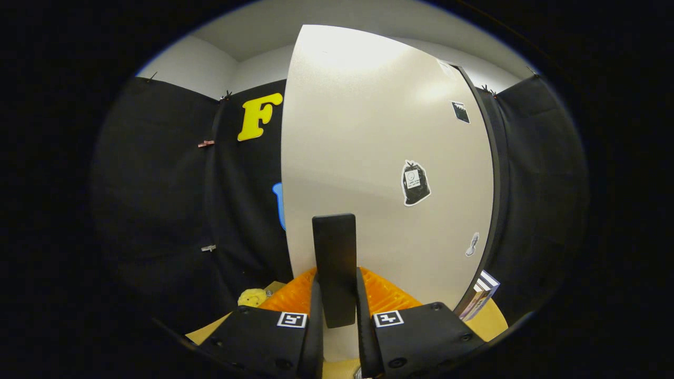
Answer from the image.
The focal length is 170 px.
Tell me how far into the scene the point at (x=207, y=276) sits, measured from the camera.
[1] 62.2 centimeters
[2] 132.5 centimeters
[1] 62.2 centimeters
Say the depth of the point at (x=265, y=111).
[1] 113.1 centimeters
[2] 71.8 centimeters
[2] 71.8 centimeters
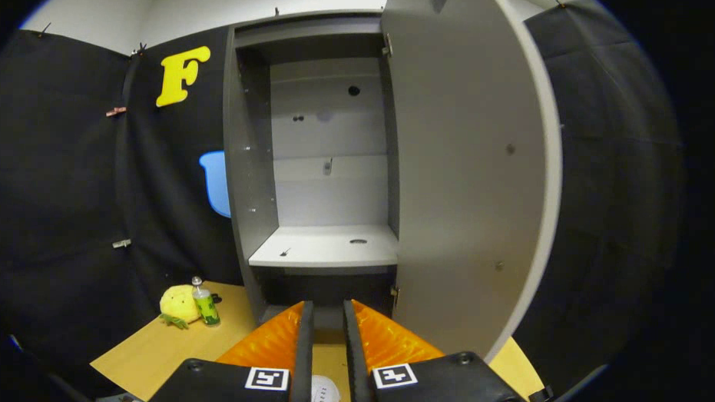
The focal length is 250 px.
Tell me how far into the scene the counter at (x=167, y=351) sits, measured from the camera.
[1] 24.0 centimeters
[2] 40.8 centimeters
[2] 40.8 centimeters
Say the depth of the shoe cabinet at (x=320, y=164).
[1] 118.8 centimeters
[2] 72.8 centimeters
[2] 72.8 centimeters
